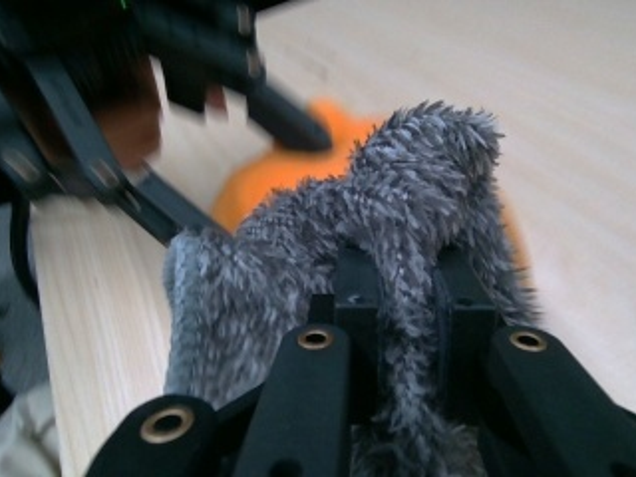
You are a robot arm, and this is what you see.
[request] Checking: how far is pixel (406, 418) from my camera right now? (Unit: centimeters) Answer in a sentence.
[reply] The z-distance from the camera to pixel (406, 418) is 8 cm.
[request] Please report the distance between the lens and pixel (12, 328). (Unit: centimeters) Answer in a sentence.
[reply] Measured from the camera, pixel (12, 328) is 124 cm away.
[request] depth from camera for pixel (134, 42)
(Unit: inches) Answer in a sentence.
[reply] Measured from the camera, pixel (134, 42) is 7 in away.
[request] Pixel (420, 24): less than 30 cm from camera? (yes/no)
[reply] No.
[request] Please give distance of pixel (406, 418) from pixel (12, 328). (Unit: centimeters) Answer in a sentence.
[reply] The segment joining pixel (406, 418) and pixel (12, 328) has a length of 145 cm.
